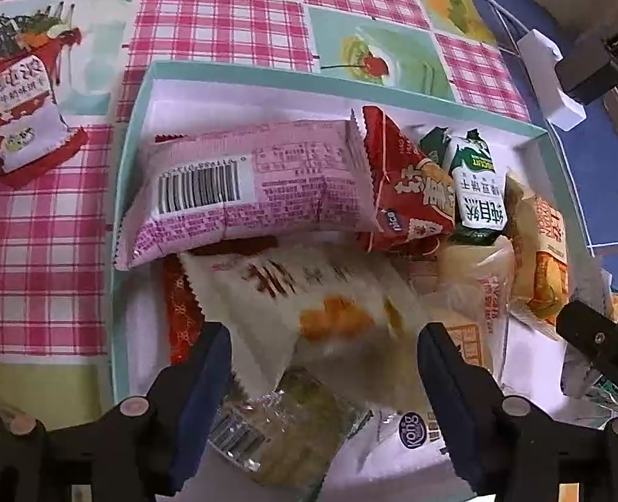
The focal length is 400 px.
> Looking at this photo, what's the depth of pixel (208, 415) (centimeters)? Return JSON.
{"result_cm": 8.6}
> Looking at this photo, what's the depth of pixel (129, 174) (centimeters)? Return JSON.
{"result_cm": 16.3}
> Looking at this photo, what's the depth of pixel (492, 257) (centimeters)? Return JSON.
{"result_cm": 18.7}
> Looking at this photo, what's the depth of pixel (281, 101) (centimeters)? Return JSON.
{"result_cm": 21.9}
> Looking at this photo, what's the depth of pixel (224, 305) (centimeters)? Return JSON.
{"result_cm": 14.5}
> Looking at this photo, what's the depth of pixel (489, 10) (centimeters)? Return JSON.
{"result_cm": 37.1}
